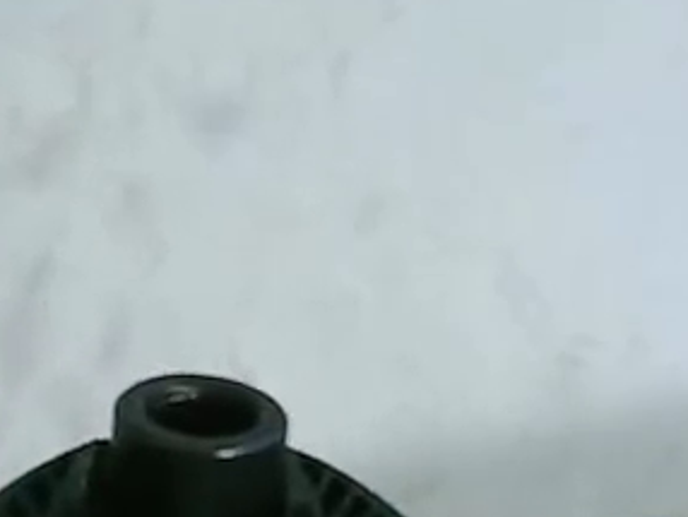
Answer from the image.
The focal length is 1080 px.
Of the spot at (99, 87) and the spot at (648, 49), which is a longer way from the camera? The spot at (648, 49)
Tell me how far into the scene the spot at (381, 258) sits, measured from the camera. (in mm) Around 265mm
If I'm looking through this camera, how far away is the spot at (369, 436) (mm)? Around 245mm
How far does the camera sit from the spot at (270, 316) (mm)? Around 247mm
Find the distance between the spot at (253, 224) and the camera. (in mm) Around 255mm
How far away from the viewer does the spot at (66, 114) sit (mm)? Around 248mm
